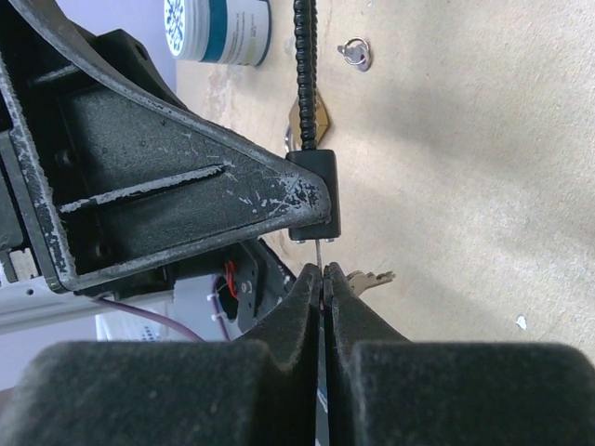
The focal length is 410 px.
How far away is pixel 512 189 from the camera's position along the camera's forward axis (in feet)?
0.547

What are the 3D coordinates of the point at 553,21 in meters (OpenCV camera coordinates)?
(0.096, -0.075, 0.144)

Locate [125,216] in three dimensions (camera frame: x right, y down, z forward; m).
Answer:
(-0.055, -0.002, 0.134)

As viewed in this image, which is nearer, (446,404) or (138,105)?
(446,404)

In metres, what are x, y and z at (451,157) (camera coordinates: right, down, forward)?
(0.075, -0.032, 0.193)

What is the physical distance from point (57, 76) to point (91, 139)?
2.0 cm

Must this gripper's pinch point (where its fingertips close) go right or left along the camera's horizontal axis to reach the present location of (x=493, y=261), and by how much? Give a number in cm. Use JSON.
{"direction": "right", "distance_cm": 8.1}

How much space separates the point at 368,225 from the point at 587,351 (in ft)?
0.450

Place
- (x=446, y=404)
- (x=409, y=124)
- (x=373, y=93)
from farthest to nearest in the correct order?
(x=373, y=93) → (x=409, y=124) → (x=446, y=404)

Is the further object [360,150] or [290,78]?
[290,78]

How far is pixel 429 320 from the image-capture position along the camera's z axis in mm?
219

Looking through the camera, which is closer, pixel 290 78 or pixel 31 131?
pixel 31 131

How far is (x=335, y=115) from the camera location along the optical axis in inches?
10.76

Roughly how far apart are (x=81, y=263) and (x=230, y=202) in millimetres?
47

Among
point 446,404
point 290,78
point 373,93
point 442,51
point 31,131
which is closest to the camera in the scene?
point 446,404

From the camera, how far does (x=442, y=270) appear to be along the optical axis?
0.207 metres

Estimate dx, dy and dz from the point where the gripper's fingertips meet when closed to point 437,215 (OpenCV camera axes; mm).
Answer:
(63, -22, 56)

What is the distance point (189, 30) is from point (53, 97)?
0.675ft

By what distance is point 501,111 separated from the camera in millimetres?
167

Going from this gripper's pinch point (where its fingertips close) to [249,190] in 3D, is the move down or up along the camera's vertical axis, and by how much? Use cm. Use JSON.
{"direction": "up", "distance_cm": 2.8}

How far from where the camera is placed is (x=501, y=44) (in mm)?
163

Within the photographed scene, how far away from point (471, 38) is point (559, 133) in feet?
0.197

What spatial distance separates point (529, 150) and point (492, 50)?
4.7cm

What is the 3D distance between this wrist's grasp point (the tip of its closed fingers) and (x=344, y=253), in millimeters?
137

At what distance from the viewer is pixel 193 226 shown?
13.3cm

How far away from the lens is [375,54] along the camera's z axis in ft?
0.759

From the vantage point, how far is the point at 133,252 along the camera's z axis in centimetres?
13.4
